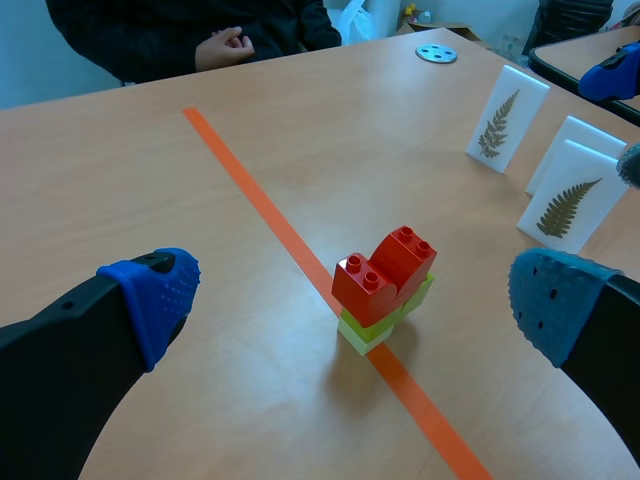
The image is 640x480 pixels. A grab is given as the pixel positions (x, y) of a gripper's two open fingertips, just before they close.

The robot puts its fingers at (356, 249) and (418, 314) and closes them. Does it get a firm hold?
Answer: Yes

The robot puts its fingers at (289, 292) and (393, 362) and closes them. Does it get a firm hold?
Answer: No

